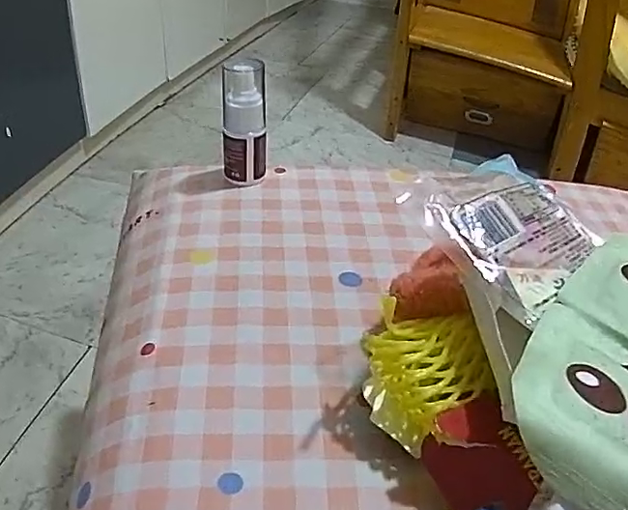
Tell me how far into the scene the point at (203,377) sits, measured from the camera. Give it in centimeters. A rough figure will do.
31 cm
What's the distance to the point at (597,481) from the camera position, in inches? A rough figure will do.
7 in
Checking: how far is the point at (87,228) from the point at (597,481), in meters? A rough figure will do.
1.10 m
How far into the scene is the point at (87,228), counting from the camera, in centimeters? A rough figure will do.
112 cm
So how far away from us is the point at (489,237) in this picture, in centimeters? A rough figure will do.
27 cm
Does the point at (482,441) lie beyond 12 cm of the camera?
yes
